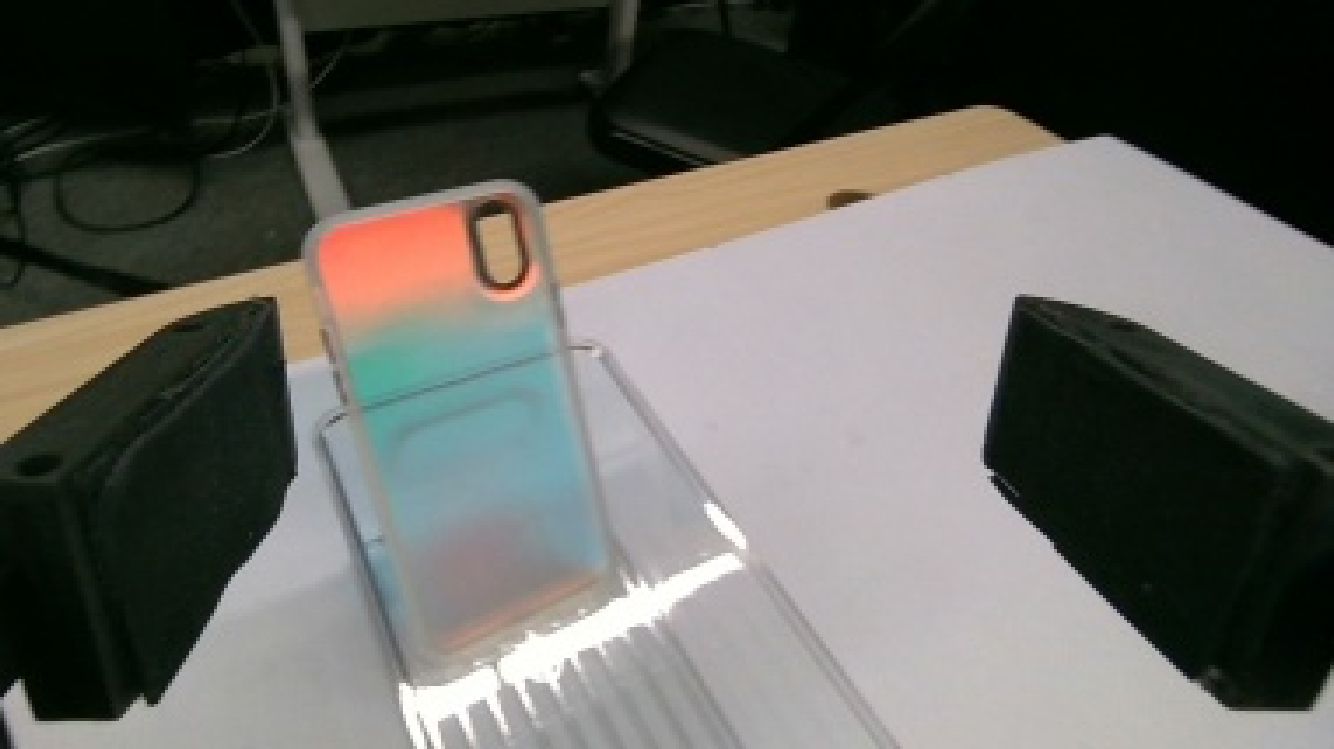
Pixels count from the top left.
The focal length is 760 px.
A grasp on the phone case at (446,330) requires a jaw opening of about 7 cm.
